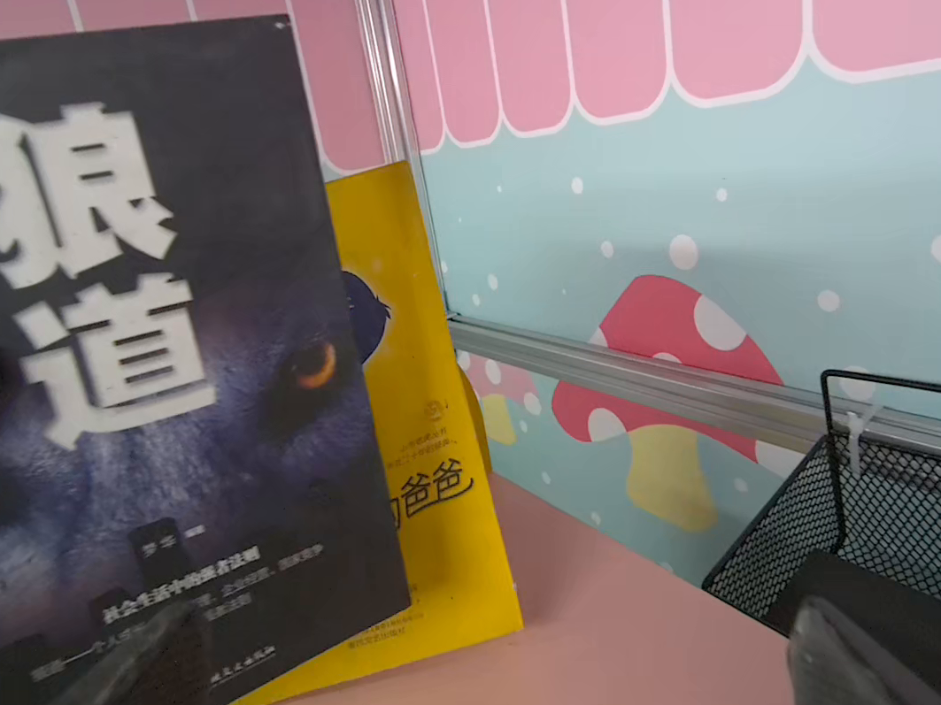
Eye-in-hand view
Going to the navy floor book at (61,202) and then back again, does the gripper move rightward first, in the camera's view?

no

A speaker who always confuses left and right asks for 'the right one' of the navy floor book at (61,202) and the yellow book at (462,610) in this picture. Which do they actually want, the yellow book at (462,610) or the navy floor book at (61,202)?

the navy floor book

If you read the image row by row starting at the top edge, which of the navy floor book at (61,202) or the yellow book at (462,610) comes up first?

the navy floor book

